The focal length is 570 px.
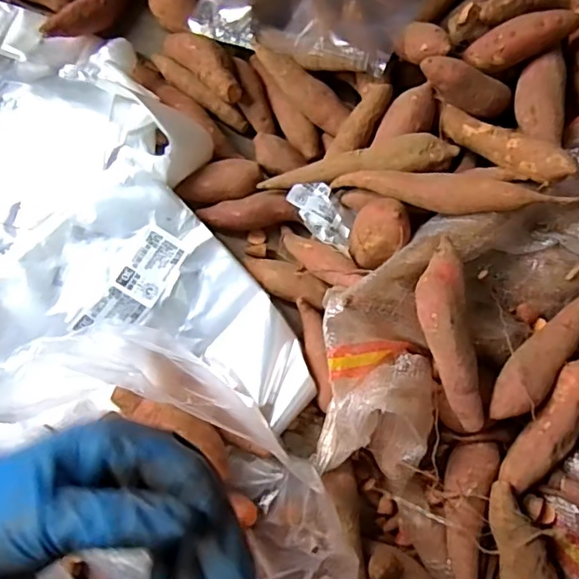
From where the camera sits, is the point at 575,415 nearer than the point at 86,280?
Yes

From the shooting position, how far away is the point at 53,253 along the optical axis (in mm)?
479

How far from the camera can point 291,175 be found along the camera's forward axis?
482mm

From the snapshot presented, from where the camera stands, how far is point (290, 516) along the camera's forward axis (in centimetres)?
38.8

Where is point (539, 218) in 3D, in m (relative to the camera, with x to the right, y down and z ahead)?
(0.199, -0.057, 0.434)

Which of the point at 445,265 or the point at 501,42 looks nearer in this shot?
the point at 445,265

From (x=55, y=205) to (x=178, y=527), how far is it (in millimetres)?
347

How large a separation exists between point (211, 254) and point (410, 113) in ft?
0.674

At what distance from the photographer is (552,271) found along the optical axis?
1.417 feet

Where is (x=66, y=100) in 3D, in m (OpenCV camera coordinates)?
(-0.200, -0.172, 0.513)

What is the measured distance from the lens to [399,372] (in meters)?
0.392

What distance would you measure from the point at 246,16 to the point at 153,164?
0.590ft

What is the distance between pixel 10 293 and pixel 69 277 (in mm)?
48

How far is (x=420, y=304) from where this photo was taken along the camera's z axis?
39.5cm

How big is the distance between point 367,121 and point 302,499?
1.002ft

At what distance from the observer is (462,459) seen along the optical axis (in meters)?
0.412

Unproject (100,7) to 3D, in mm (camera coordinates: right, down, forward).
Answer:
(-186, -281, 555)

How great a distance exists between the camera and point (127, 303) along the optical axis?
475 mm

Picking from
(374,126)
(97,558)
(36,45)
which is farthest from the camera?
(36,45)

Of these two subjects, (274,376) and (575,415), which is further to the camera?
(274,376)

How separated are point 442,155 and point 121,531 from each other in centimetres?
34.2

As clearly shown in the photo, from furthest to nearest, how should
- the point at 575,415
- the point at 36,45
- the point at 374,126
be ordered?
the point at 36,45
the point at 374,126
the point at 575,415

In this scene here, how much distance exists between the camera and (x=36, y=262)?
1.567 ft
